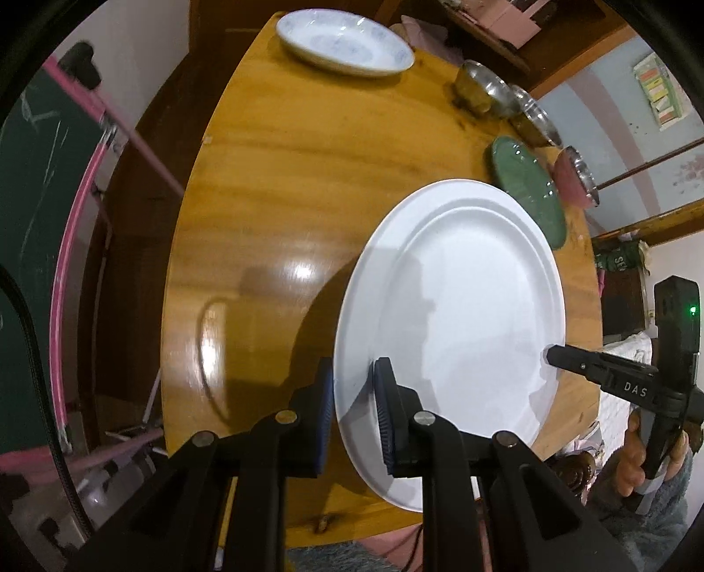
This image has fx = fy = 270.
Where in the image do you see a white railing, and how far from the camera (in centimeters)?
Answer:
I can't see the white railing here.
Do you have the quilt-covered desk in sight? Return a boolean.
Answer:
False
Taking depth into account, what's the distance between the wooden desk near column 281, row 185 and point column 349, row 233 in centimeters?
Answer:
Estimated: 7.0 centimetres.
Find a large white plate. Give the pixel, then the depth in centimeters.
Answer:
column 453, row 325, 15.8 centimetres
